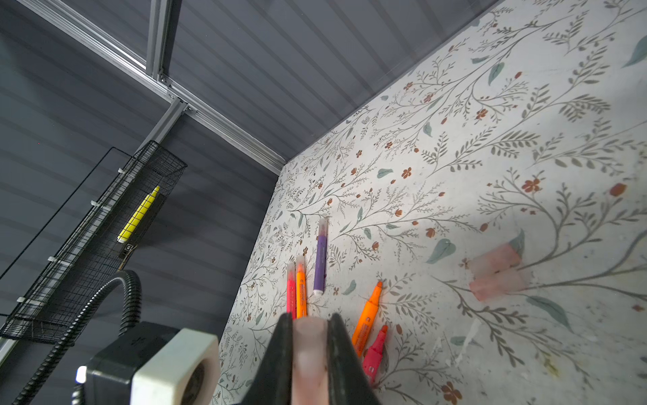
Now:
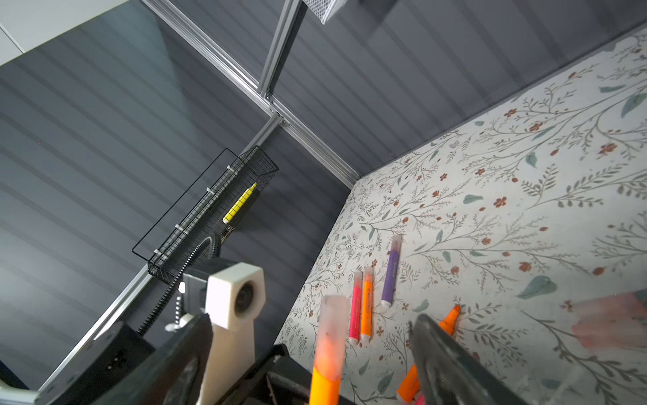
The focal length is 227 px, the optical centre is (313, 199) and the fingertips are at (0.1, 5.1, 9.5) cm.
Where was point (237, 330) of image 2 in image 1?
out of view
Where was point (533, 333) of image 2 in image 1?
[441, 295]
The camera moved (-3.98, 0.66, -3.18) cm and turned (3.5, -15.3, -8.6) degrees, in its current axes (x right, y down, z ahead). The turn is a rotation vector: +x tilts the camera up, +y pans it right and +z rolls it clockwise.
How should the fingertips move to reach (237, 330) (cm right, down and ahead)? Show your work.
In image 1: out of view, so can't triangulate
Depth ≈ 14.9 cm
Right of the camera ≈ -5.0 cm
Down from the camera ≈ 8.1 cm
From the fingertips = (right, down, depth) - fingertips = (-5.0, 8.1, 14.9) - (0.1, 5.1, 9.5) = (-5.1, 3.0, 5.4) cm
Between the fingers? no
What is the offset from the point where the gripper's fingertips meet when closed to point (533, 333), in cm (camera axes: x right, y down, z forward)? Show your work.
In image 1: (441, 295)
Lens distortion: small, but non-square pixels can throw off triangulation
Depth ≈ 20.7 cm
Right of the camera ≈ 20.2 cm
Down from the camera ≈ 11.5 cm
From the fingertips = (right, down, depth) - fingertips = (20.2, 11.5, 20.7) - (0.1, 5.1, 9.5) = (20.1, 6.4, 11.2) cm
Between the fingers? no
